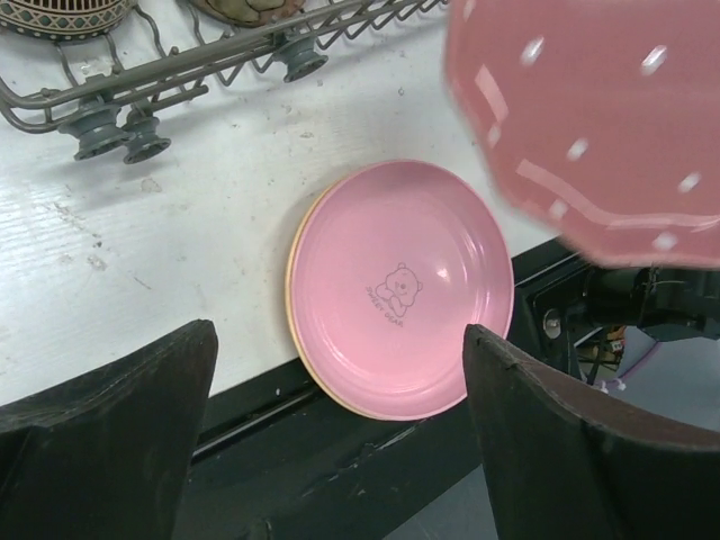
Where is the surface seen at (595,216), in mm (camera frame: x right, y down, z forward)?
(97, -22, 200)

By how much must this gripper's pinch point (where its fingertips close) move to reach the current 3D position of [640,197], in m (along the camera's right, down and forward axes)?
(0.120, -0.048, 0.048)

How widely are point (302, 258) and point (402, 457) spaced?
0.624ft

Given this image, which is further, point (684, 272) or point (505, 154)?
point (684, 272)

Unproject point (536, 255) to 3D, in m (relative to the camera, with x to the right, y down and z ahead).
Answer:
(0.181, -0.014, 0.502)

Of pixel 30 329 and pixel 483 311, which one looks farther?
pixel 483 311

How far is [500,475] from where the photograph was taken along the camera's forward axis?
0.111 meters

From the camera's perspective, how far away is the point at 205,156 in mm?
333

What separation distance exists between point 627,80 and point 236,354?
0.903 ft

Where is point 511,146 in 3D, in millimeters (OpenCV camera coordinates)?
(58, -47, 188)

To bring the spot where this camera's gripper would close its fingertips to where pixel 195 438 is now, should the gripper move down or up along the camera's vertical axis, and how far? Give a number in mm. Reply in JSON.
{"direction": "down", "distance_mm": 28}

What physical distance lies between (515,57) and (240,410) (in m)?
0.278

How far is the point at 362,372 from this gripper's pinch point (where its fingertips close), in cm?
23.3

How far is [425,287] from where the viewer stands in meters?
0.415

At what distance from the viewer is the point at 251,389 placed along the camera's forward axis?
345 mm

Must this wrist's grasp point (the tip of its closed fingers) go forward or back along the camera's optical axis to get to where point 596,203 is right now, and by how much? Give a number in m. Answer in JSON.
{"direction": "forward", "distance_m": 0.049}

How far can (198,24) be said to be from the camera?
33.1 cm

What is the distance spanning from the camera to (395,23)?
16.57 inches

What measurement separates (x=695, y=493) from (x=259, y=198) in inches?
12.93

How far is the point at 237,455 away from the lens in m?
0.337

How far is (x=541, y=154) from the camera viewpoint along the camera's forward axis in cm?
19.0

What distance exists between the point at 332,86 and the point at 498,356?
1.060 ft

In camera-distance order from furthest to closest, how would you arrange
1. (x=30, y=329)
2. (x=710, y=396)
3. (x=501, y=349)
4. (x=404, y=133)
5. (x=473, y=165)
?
(x=710, y=396), (x=473, y=165), (x=404, y=133), (x=30, y=329), (x=501, y=349)

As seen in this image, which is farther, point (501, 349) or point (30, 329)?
point (30, 329)

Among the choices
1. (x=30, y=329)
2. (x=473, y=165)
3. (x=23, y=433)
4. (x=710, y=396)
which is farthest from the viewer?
(x=710, y=396)

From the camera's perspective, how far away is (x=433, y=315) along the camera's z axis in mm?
412

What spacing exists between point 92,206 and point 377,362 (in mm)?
227
